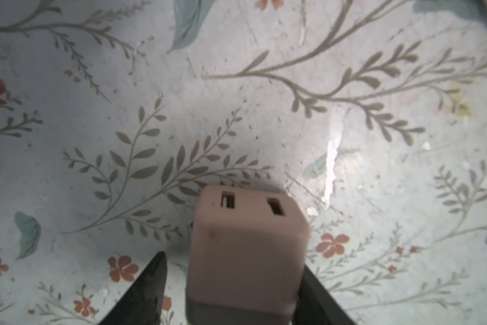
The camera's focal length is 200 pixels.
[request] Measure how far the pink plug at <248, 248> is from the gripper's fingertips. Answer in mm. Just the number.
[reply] 35
